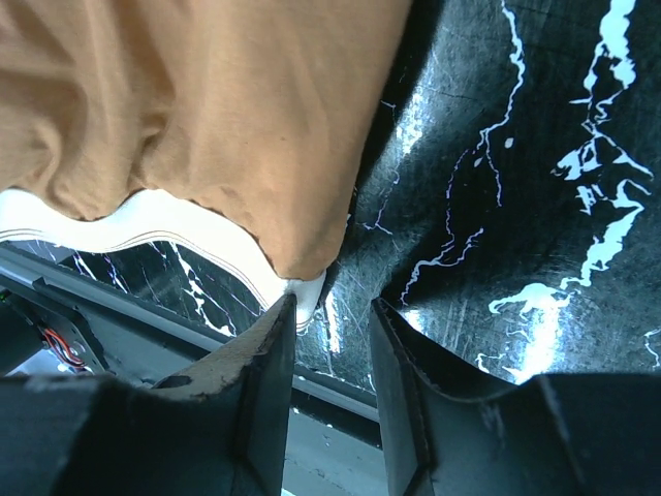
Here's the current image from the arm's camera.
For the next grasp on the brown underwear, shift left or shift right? left
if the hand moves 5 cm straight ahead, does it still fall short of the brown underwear no
